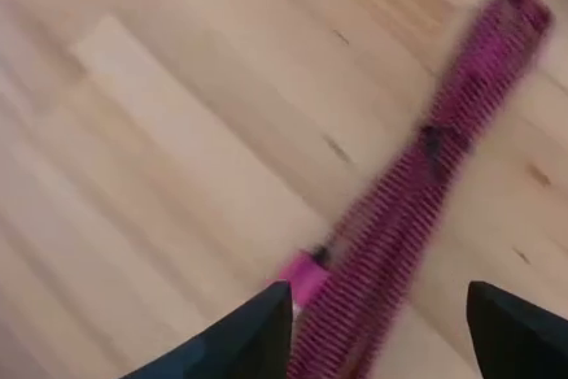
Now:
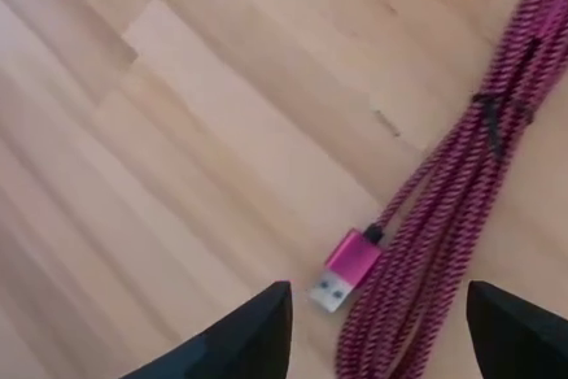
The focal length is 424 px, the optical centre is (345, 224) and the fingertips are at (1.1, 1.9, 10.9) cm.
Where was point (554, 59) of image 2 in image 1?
[493, 96]
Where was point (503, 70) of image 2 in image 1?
[449, 105]
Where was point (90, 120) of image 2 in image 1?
[32, 133]
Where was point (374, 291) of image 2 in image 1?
[321, 310]
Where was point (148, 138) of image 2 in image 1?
[94, 154]
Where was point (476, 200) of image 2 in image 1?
[420, 224]
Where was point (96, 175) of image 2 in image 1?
[35, 188]
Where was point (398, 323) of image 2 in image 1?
[343, 343]
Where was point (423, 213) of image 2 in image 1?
[370, 235]
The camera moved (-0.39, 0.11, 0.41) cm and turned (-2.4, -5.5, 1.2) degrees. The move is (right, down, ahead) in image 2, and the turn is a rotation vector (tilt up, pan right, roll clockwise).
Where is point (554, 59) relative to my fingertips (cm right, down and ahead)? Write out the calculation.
Same point in image 1: (493, 96)
Lens distortion: small, but there's too little parallax to triangulate reliably
Depth by eye ≈ 13.8 cm
Right of the camera = (x - centre x) × depth / focal length = (554 - 345) × 13.8 / 424 = 6.8 cm
Down from the camera = (y - centre y) × depth / focal length = (59 - 224) × 13.8 / 424 = -5.4 cm
Offset = (right, down, depth) - fingertips = (6.8, -5.4, 13.8) - (1.1, 1.9, 10.9) = (5.7, -7.3, 2.9) cm
Between the fingers? no
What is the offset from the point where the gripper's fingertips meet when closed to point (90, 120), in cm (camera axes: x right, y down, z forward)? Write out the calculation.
Same point in image 1: (32, 133)
Lens distortion: small
With the camera's turn undone = (32, 133) rotated by (2.4, 5.5, -1.2) degrees = (87, 126)
Shift in y = 126 - 120 = 6 px, too small to triangulate
Depth by eye ≈ 17.3 cm
Right of the camera = (x - centre x) × depth / focal length = (90 - 345) × 17.3 / 424 = -10.4 cm
Down from the camera = (y - centre y) × depth / focal length = (120 - 224) × 17.3 / 424 = -4.2 cm
Offset = (right, down, depth) - fingertips = (-10.4, -4.2, 17.3) - (1.1, 1.9, 10.9) = (-11.5, -6.1, 6.4) cm
Between the fingers? no
